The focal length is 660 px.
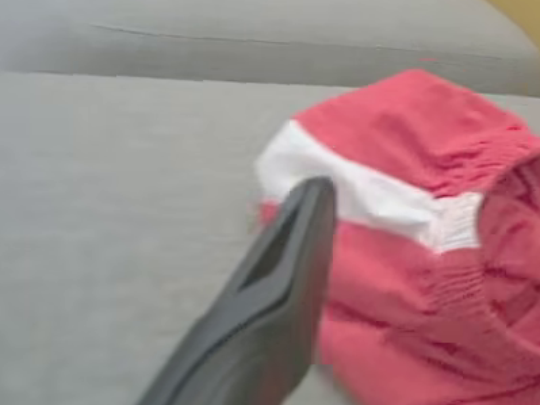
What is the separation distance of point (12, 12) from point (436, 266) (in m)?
0.534

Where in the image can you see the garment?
(478, 305)

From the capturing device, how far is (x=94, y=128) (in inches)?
13.49

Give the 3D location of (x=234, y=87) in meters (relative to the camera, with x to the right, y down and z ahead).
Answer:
(-0.020, -0.069, 0.413)

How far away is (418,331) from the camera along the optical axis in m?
0.213

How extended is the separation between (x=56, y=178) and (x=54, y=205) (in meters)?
0.019

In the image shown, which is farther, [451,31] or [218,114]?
[451,31]

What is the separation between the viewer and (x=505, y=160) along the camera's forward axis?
21.2cm

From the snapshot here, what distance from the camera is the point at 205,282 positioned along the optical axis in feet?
0.843

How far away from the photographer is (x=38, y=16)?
594 millimetres

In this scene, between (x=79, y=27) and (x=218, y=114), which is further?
(x=79, y=27)

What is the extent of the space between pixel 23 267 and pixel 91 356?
4.7 cm

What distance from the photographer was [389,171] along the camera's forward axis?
23.2 cm

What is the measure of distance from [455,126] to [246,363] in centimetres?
18.1

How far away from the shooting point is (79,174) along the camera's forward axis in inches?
12.06

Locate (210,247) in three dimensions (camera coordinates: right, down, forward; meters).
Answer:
(-0.021, 0.017, 0.274)

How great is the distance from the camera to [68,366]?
0.223 metres

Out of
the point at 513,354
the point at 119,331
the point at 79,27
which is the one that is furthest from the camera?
the point at 79,27
